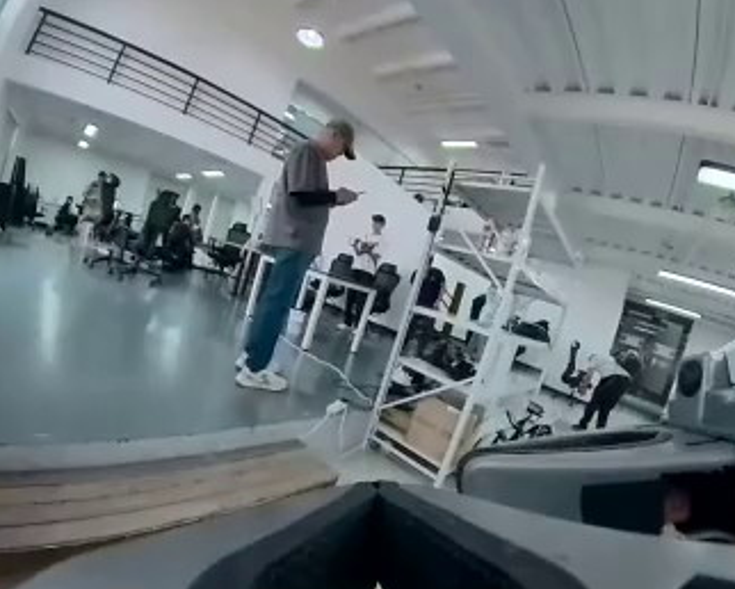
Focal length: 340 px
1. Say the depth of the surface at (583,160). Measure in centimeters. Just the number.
309.2
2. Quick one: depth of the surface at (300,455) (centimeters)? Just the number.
152.1
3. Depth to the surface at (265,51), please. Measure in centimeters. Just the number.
588.0
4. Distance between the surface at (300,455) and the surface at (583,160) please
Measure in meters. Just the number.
3.662
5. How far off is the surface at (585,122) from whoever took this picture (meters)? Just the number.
2.203
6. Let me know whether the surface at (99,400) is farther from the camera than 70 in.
no
